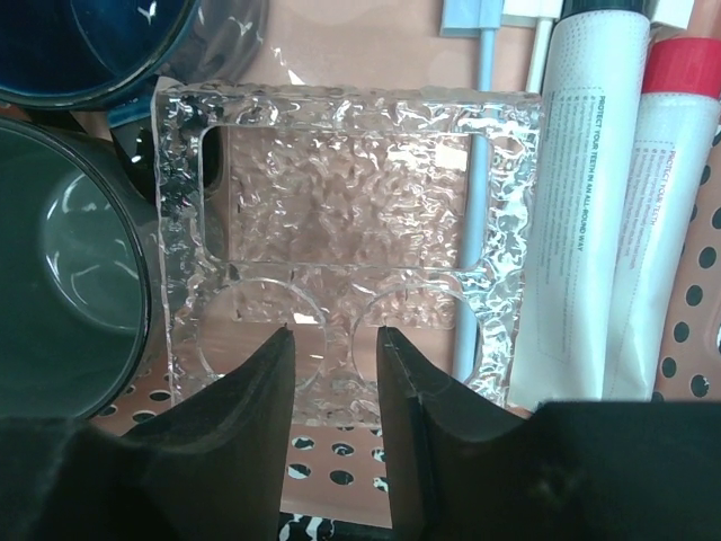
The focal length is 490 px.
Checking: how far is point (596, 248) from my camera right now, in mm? 181 mm from the camera.
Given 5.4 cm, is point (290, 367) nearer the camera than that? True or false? False
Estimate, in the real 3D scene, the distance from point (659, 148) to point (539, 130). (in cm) I get 8.6 cm.
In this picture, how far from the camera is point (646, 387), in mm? Around 193 mm.
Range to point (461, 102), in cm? 12.5 cm.
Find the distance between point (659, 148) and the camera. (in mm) That's 182 mm.
